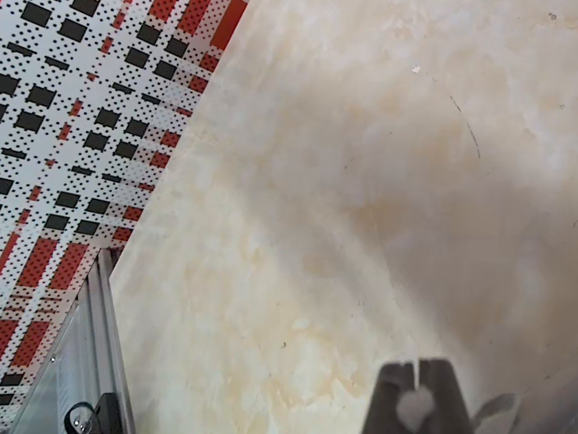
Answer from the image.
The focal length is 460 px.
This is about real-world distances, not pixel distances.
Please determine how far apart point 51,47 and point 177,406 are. 0.383 metres
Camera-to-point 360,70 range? 0.344 metres
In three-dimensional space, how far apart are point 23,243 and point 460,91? 0.594 metres
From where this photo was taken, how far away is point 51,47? 0.574 metres
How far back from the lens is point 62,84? 0.598 metres
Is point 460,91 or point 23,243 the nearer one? point 460,91
